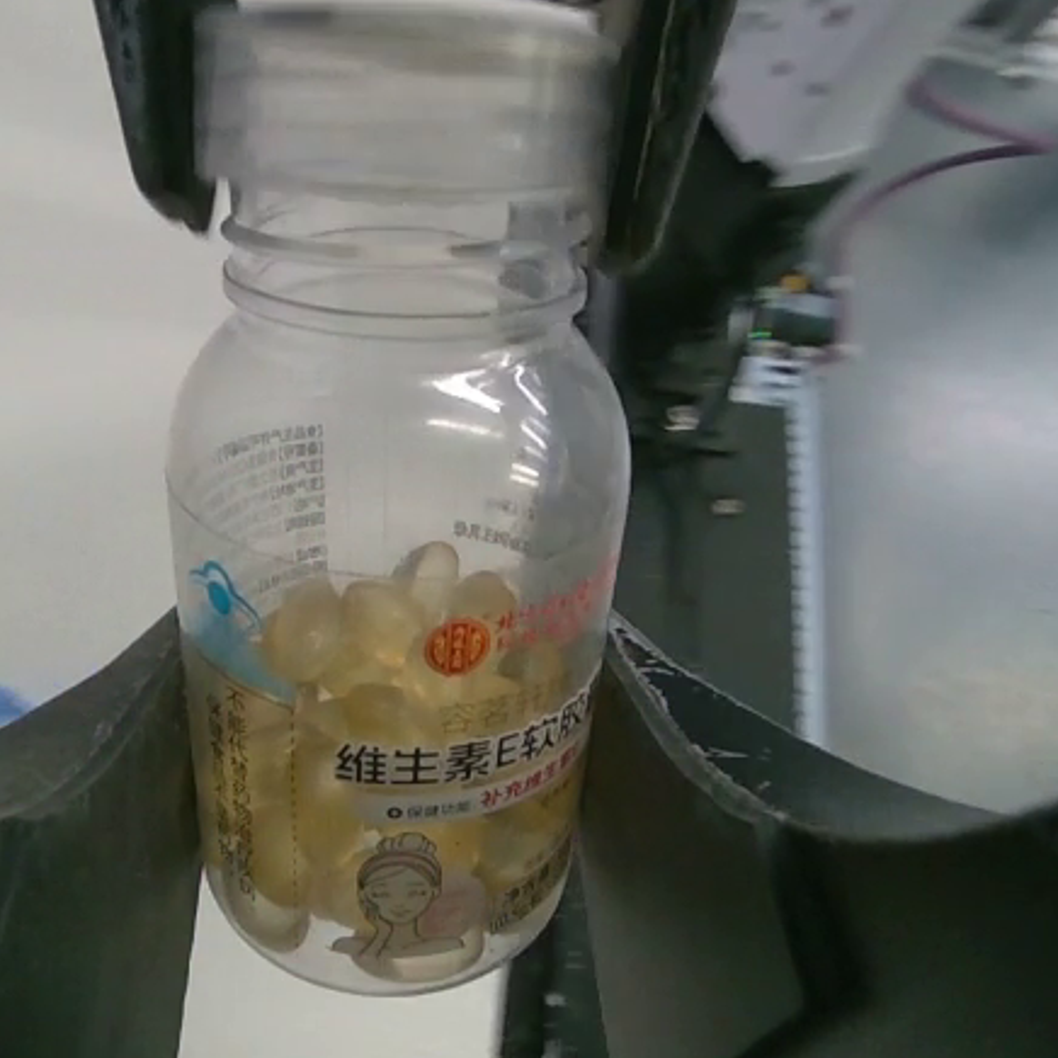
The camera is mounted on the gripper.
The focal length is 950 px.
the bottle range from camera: 91 millimetres
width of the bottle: 50 millimetres
